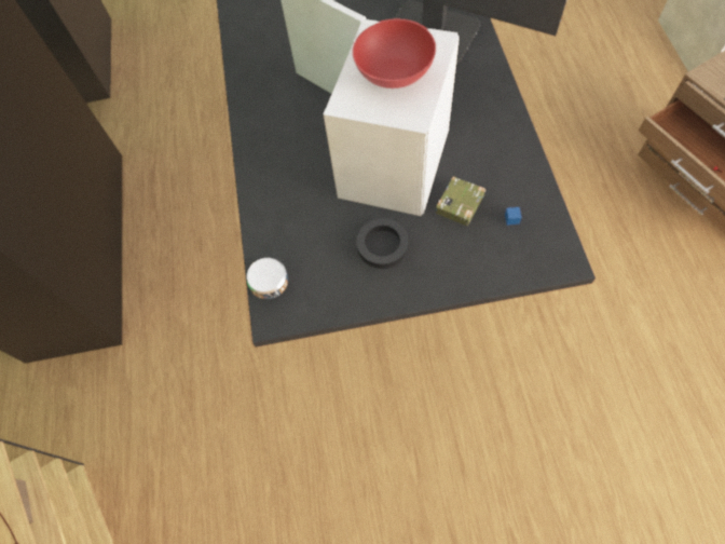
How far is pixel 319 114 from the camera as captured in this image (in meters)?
1.452

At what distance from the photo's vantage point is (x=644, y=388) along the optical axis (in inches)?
76.80

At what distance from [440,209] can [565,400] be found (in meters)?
0.990

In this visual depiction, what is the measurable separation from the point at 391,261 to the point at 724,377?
4.472 ft

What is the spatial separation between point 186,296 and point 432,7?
1.330 metres

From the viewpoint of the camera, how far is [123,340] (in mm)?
2121

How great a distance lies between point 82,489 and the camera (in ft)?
6.191

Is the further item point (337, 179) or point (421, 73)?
point (337, 179)

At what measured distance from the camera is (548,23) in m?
1.359

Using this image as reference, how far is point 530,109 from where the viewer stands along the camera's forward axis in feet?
8.106

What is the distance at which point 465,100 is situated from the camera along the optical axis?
56.80 inches

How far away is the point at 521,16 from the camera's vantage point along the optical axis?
1377 millimetres

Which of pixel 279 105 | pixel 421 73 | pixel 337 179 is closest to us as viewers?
pixel 421 73

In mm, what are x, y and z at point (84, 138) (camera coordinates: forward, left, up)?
(2118, 1025, 492)

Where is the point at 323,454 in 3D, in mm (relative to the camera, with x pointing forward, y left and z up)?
(1908, 129, -595)

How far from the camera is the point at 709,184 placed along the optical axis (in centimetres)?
192.8

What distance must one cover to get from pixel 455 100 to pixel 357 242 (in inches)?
18.22

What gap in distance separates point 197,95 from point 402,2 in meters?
1.328

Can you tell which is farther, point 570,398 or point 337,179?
point 570,398

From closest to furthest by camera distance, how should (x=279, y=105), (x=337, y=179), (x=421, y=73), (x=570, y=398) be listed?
(x=421, y=73) → (x=337, y=179) → (x=279, y=105) → (x=570, y=398)

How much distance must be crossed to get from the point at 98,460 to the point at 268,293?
1163 mm

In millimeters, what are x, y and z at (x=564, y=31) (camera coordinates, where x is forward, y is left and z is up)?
(2647, -892, 1061)
